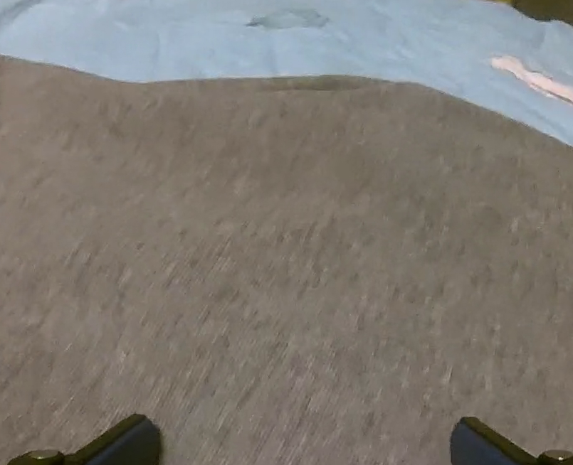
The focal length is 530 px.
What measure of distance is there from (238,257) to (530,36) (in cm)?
37.0

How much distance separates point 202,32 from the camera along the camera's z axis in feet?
1.21

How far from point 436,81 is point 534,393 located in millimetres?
223

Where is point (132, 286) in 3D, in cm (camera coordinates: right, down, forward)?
(-5.6, 1.8, 18.7)

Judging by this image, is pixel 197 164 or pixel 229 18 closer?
pixel 197 164

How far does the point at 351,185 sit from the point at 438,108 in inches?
2.60

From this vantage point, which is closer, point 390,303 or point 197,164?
point 390,303

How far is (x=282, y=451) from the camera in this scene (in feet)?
0.48

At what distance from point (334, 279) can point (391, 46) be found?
0.783 ft

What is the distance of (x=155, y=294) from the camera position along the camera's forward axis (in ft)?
0.60

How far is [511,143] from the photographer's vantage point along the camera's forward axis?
0.770 feet

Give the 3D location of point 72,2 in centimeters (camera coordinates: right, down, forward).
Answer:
(-19.6, -21.7, 43.3)

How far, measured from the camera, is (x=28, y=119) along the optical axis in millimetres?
250

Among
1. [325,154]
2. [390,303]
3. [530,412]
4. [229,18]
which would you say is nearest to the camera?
[530,412]

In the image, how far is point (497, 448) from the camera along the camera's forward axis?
11.0cm

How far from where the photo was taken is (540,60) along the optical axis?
0.38 metres

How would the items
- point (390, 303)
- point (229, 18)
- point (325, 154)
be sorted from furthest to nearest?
1. point (229, 18)
2. point (325, 154)
3. point (390, 303)

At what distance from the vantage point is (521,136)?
0.24 metres

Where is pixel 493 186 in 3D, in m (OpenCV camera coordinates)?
(0.089, -0.022, 0.220)

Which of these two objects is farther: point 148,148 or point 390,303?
point 148,148

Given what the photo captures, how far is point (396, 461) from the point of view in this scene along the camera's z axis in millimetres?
145

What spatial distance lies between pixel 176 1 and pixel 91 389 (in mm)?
373

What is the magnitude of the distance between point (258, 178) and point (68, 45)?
238mm
